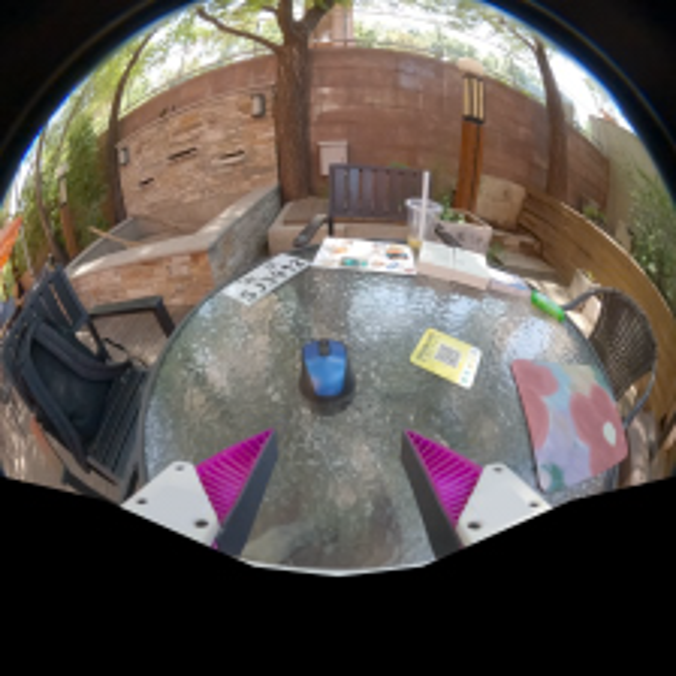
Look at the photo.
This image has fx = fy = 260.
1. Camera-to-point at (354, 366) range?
That's 0.33 metres.
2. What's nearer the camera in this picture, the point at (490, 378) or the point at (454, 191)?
The point at (490, 378) is nearer the lens.
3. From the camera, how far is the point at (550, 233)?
2.19 metres.
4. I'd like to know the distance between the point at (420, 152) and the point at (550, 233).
Somewhere around 1.90 metres.
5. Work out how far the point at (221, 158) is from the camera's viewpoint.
The depth is 2.43 metres.
